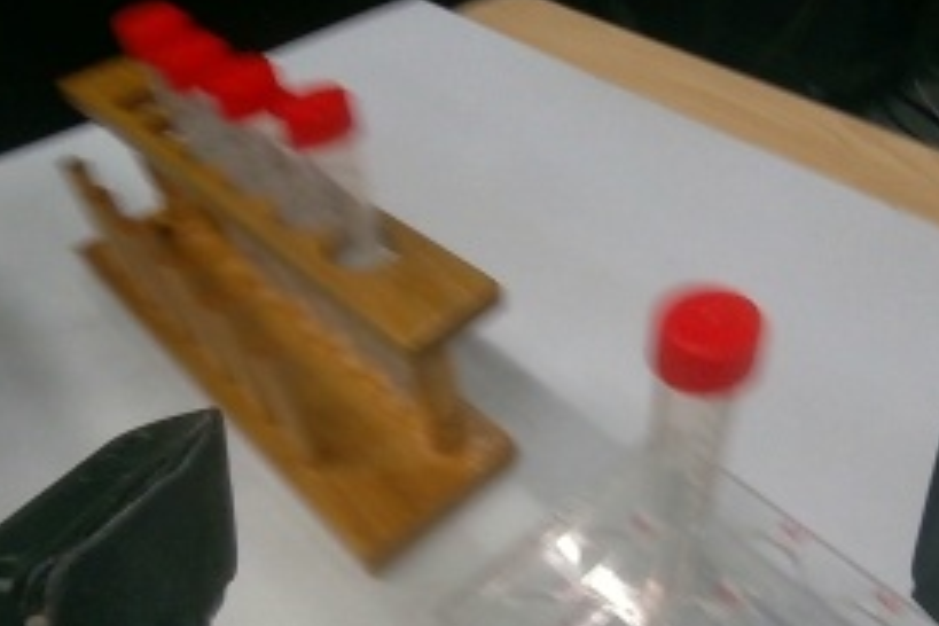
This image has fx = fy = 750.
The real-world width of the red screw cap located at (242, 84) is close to 1.9 cm.
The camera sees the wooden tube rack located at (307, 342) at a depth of 30.6 cm.
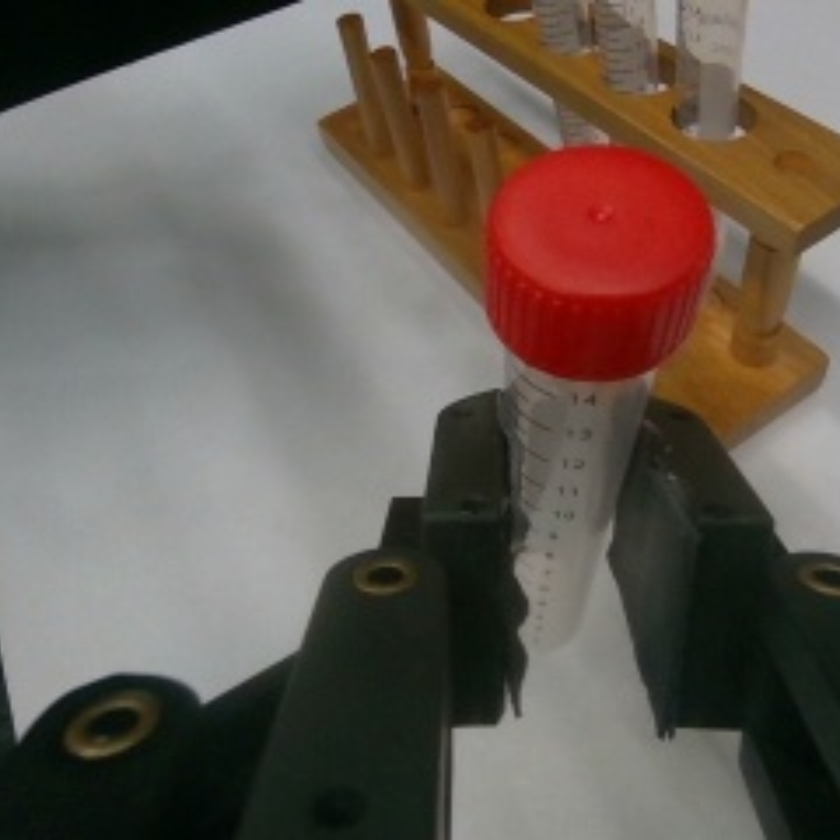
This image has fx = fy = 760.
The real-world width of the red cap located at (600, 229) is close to 1.6 cm.
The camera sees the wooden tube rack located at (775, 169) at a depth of 18.8 cm.
